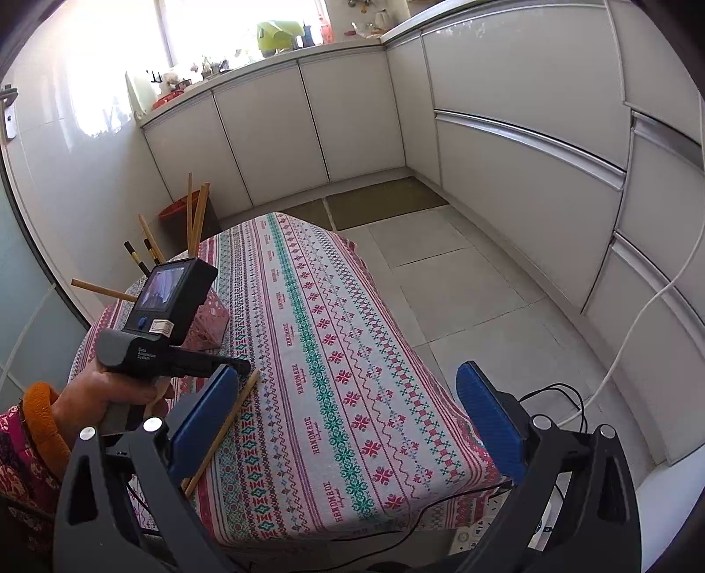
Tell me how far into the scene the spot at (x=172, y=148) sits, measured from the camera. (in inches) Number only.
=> 37.9
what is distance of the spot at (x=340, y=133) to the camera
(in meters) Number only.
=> 1.118
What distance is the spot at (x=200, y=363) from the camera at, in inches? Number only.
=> 7.8
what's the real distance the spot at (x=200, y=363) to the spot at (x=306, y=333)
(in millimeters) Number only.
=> 157
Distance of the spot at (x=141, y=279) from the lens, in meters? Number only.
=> 0.592
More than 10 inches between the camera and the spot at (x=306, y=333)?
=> Yes
